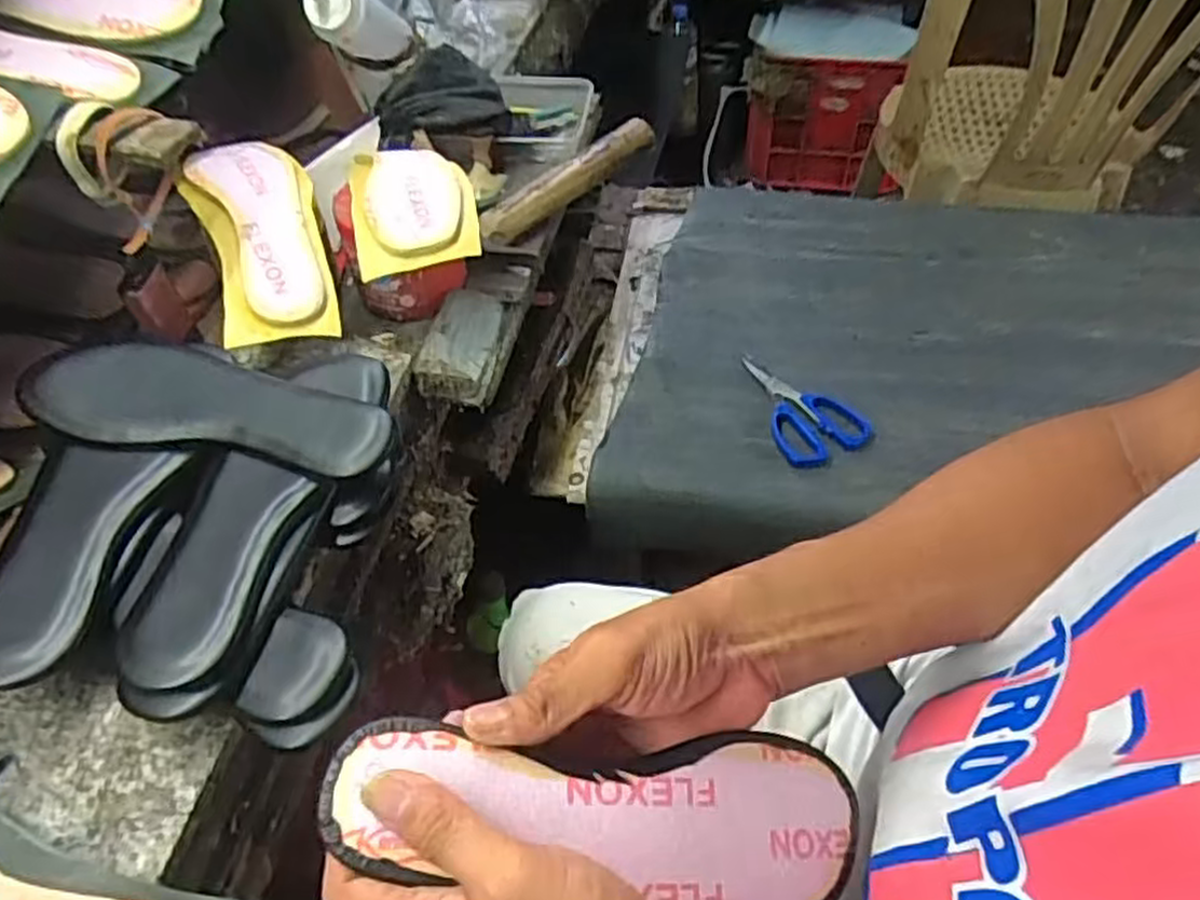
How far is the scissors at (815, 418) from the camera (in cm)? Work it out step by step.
Edge pixels: (742, 367), (874, 432)
Actual span across the line of sight ≈ 15.0 cm
Span in pixels = √((874 - 742)² + (432 - 367)²) = 147 px
Focal length ≈ 800 px
Distance = focal length × actual span / span in pixels = 800 × 15.0 / 147 = 81.6 cm
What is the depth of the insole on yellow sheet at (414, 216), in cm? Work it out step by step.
Edge pixels: (414, 149), (413, 271)
Actual span across the line of sight ≈ 10.1 cm
Span in pixels = √((414 - 413)² + (271 - 149)²) = 122 px
Distance = focal length × actual span / span in pixels = 800 × 10.1 / 122 = 66.2 cm
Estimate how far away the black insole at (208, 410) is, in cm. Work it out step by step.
Edge pixels: (30, 379), (392, 431)
Actual span across the line of sight ≈ 24.3 cm
Span in pixels = √((392 - 30)² + (431 - 379)²) = 366 px
Distance = focal length × actual span / span in pixels = 800 × 24.3 / 366 = 53.1 cm
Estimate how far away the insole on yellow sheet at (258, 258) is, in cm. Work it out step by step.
Edge pixels: (235, 142), (279, 340)
Actual span across the line of sight ≈ 16.0 cm
Span in pixels = √((279 - 235)² + (340 - 142)²) = 203 px
Distance = focal length × actual span / span in pixels = 800 × 16.0 / 203 = 63.1 cm
